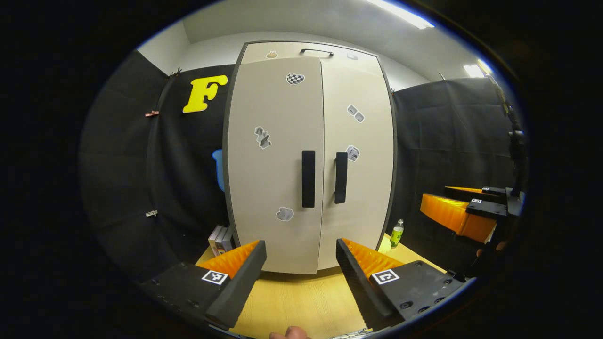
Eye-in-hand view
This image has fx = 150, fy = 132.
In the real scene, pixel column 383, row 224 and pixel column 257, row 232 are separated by 430 millimetres, point to point.
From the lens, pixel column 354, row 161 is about 396 millimetres away.
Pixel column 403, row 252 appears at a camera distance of 568 millimetres.
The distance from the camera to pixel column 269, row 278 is 475 millimetres.
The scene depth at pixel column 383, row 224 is 454 millimetres.
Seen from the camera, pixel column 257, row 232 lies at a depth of 396 millimetres.
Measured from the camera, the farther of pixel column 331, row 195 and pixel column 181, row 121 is pixel column 181, row 121.
